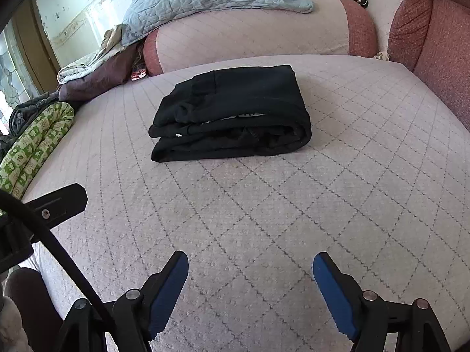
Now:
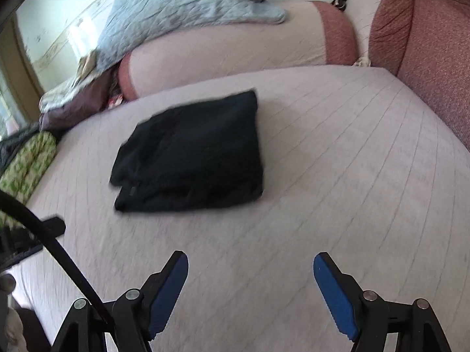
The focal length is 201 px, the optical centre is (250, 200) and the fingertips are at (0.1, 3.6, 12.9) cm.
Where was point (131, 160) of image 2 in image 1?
[177, 108]
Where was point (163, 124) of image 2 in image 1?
[204, 85]
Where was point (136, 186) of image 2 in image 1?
[186, 127]
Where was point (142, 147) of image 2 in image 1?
[188, 99]
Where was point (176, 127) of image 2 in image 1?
[218, 88]
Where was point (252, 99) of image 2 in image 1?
[291, 70]
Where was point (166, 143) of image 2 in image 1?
[212, 97]
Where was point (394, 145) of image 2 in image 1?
[413, 123]
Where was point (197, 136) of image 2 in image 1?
[246, 91]
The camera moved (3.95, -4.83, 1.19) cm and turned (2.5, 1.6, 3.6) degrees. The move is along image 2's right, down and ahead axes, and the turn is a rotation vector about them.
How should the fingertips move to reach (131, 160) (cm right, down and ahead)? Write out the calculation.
Same point in image 1: (177, 108)
Lens distortion: too large to triangulate
Estimated depth ≈ 19.7 cm
Right of the camera ≈ -13.5 cm
Down from the camera ≈ -4.5 cm
From the fingertips = (right, down, depth) - fingertips = (-13.5, -4.5, 19.7) - (0.1, 3.6, 12.9) = (-13.6, -8.1, 6.8) cm
Between the fingers? no
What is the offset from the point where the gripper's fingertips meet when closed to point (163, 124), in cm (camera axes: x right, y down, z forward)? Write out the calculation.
Same point in image 1: (204, 85)
Lens distortion: too large to triangulate
Estimated depth ≈ 24.4 cm
Right of the camera ≈ -11.9 cm
Down from the camera ≈ -10.3 cm
From the fingertips = (right, down, depth) - fingertips = (-11.9, -10.3, 24.4) - (0.1, 3.6, 12.9) = (-12.0, -13.9, 11.5) cm
Between the fingers? no
